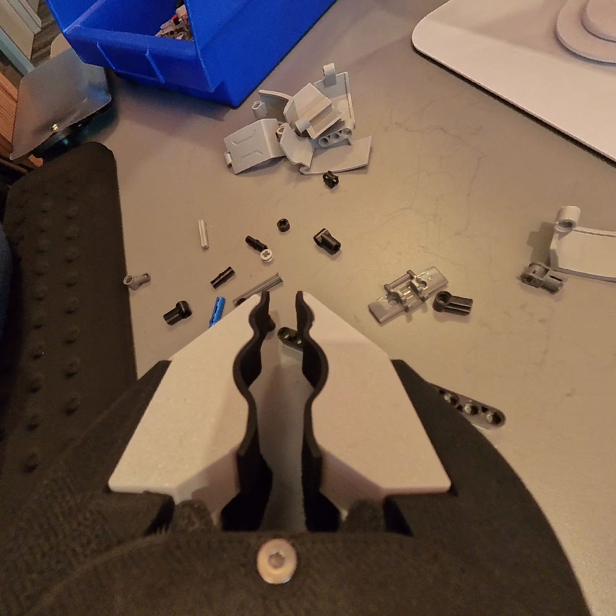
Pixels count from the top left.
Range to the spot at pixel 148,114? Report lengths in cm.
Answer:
31.7
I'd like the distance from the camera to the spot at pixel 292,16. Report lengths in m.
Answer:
0.288
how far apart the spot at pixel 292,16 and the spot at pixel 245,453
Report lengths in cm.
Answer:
34.4
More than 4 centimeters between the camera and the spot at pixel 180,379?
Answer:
yes
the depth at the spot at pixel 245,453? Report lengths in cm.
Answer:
6.8
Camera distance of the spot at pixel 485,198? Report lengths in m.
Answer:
0.192
